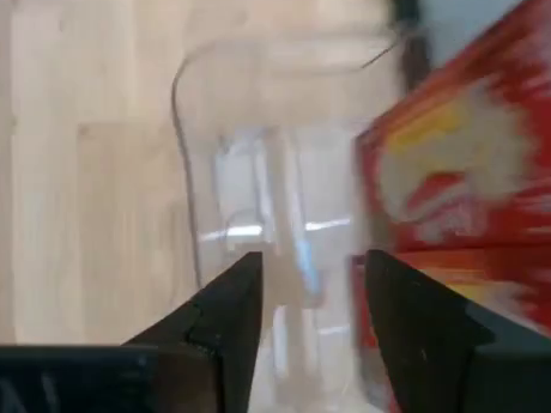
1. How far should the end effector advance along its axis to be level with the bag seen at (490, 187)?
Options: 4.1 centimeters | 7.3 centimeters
7.3 centimeters
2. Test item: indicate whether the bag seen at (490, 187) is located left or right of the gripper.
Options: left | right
right
